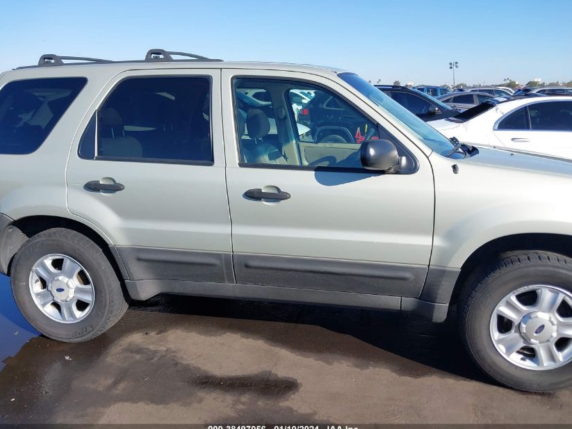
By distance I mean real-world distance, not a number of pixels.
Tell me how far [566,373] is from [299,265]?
5.58ft

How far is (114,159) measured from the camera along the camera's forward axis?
3414 mm

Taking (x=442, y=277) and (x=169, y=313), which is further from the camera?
(x=169, y=313)

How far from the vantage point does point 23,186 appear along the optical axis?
3515 mm

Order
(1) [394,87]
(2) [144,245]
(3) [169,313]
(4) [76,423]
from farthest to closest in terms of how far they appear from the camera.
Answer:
(1) [394,87] → (3) [169,313] → (2) [144,245] → (4) [76,423]

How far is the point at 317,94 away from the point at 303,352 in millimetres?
1781

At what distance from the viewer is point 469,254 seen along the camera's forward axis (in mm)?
2971

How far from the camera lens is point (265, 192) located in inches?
124

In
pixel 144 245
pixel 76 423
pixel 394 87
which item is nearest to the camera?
pixel 76 423

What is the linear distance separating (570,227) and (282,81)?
1906 mm

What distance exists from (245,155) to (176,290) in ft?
3.58

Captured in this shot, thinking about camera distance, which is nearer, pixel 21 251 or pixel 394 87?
pixel 21 251

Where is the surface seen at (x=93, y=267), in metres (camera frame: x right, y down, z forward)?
(-1.33, 0.36, 3.52)

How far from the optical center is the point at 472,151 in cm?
349

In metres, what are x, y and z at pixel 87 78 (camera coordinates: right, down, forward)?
(-1.38, -0.94, 3.55)

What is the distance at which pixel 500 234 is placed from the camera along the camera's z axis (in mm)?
2893

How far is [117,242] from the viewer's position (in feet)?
11.4

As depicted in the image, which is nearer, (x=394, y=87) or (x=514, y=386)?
(x=514, y=386)

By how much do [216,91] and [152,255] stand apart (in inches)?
46.4

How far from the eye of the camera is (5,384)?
3250 millimetres

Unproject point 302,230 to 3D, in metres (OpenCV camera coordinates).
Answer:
(0.10, 0.10, 3.16)

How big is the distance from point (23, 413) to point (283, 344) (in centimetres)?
169

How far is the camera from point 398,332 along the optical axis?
3.86m
